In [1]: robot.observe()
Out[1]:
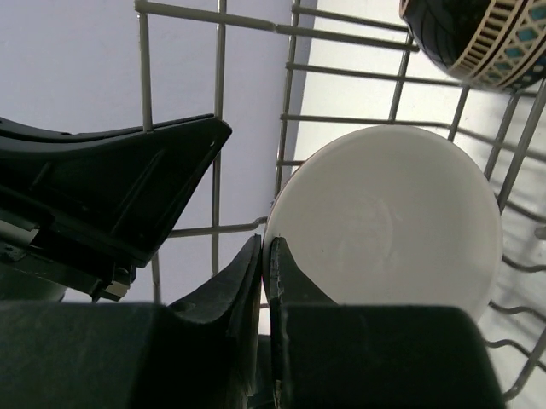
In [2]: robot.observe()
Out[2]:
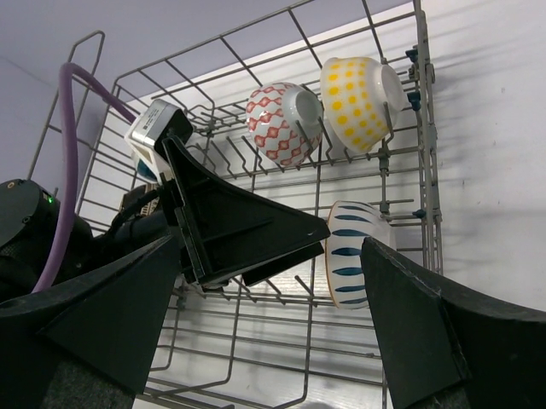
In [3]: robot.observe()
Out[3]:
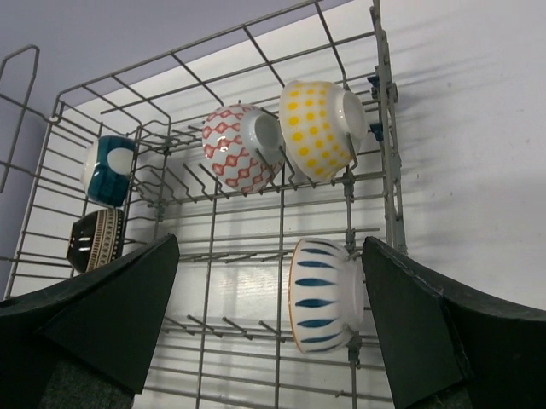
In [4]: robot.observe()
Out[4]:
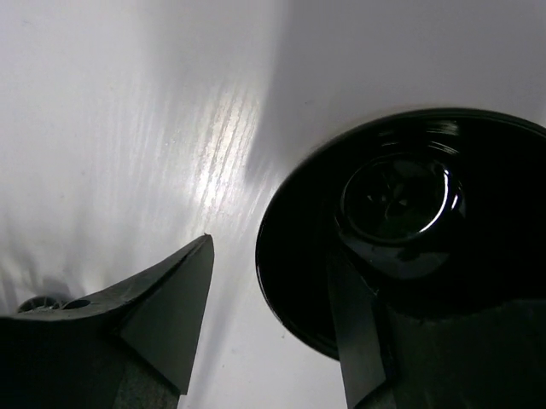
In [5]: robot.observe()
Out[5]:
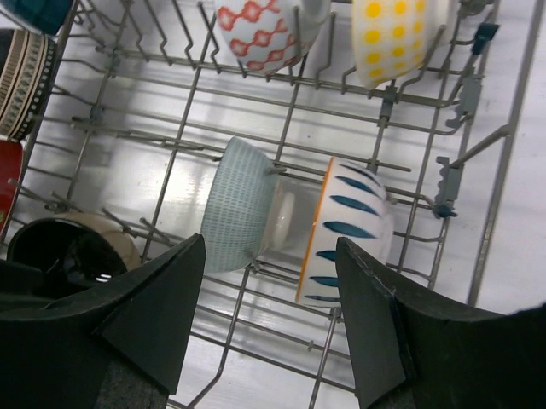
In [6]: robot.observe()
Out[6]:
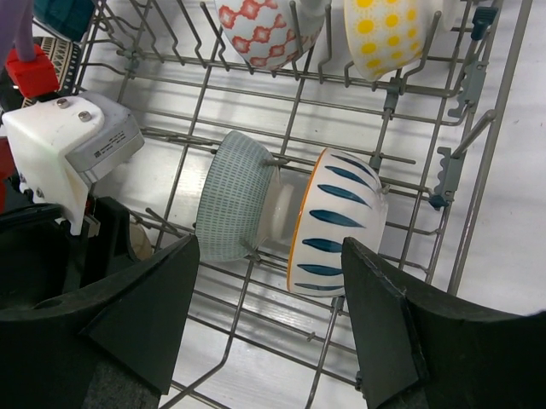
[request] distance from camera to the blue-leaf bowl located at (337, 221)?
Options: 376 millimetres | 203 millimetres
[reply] 203 millimetres
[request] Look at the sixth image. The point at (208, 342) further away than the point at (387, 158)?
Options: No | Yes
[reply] Yes
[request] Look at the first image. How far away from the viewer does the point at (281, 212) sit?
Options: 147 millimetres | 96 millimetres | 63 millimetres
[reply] 147 millimetres
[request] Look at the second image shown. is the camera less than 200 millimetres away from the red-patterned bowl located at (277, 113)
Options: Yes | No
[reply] No
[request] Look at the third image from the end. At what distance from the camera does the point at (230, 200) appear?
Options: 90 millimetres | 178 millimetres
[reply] 178 millimetres
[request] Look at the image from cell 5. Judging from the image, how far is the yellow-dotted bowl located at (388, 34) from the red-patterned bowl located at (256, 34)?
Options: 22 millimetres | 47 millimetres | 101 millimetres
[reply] 101 millimetres
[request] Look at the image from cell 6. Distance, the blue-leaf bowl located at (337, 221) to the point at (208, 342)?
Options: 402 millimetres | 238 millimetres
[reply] 238 millimetres
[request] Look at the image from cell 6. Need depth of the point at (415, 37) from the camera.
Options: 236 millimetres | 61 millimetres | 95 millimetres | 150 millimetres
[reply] 236 millimetres
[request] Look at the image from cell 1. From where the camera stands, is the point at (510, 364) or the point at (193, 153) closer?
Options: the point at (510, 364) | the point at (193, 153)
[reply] the point at (193, 153)
